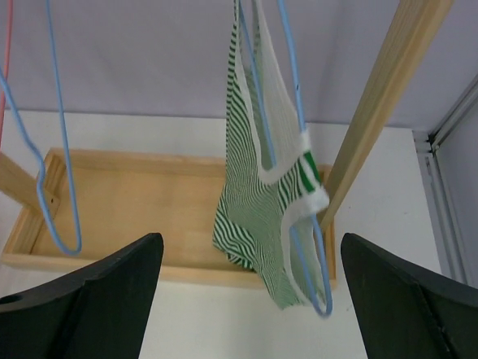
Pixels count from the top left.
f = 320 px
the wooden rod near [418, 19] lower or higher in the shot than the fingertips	higher
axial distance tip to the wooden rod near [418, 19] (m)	0.149
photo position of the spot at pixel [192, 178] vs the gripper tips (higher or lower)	higher
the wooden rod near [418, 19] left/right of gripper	right
